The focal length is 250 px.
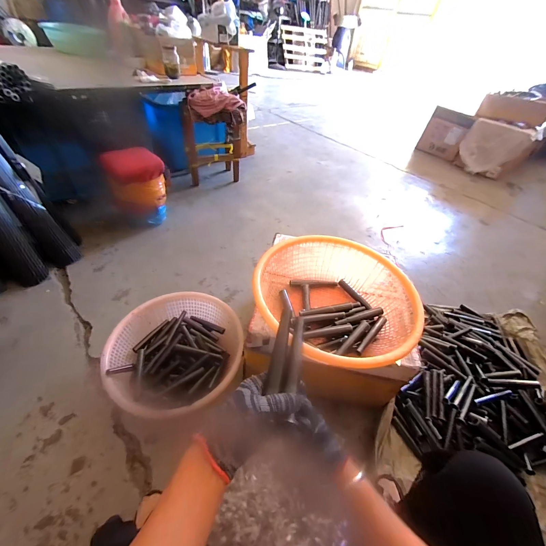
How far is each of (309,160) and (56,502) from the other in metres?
2.340

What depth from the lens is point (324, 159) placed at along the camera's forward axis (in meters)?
2.241

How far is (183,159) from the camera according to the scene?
5.972 feet

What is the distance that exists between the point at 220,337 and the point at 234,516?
47.3 centimetres

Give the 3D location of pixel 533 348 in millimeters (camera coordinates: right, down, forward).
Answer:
(1040, 300, 1007)

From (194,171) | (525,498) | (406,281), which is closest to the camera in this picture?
(525,498)

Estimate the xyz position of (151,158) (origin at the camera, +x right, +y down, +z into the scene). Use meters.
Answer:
(-0.561, -0.529, 1.167)

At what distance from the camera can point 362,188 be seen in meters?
1.901

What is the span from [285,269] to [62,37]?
2171 mm

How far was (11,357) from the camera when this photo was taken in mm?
798

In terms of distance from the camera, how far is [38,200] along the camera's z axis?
3.308 feet

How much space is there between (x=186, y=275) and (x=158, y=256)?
18.8cm

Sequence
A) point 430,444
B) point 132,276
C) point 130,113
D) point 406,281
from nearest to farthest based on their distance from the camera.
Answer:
point 406,281
point 430,444
point 132,276
point 130,113

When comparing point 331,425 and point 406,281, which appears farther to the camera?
point 331,425

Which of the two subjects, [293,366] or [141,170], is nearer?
[293,366]

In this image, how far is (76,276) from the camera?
105.2 cm

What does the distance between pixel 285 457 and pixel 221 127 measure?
1953mm

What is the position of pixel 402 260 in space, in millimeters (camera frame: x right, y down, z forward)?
(689, -66, 1344)

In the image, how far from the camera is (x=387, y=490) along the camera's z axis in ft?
2.142

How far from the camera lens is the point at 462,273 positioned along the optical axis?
132.7 cm

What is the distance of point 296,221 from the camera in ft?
5.002

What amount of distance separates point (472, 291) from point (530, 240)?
0.668 m

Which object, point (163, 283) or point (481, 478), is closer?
point (481, 478)
